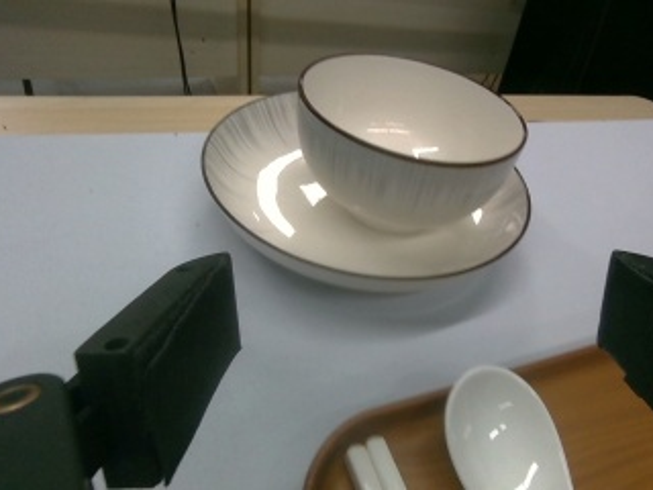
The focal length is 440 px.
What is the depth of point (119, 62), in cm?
116.4
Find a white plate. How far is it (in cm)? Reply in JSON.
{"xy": [292, 223], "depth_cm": 24.0}
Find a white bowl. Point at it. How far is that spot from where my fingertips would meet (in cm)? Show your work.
Where the fingertips would meet: at (416, 270), depth ≈ 11.2 cm
White bowl: at (413, 137), depth ≈ 26.5 cm
Forward = object depth - fingertip depth = 26.5 - 11.2 = 15.3 cm
Right of the fingertips ≈ 1.3 cm
Down from the fingertips ≈ -7.0 cm
Total distance = √(forward² + right² + down²) = √(15.3² + 1.3² + (-7.0)²) = 16.9 cm
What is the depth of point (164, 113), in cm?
35.0
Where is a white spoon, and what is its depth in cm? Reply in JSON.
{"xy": [507, 452], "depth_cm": 14.8}
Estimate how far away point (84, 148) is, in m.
0.260
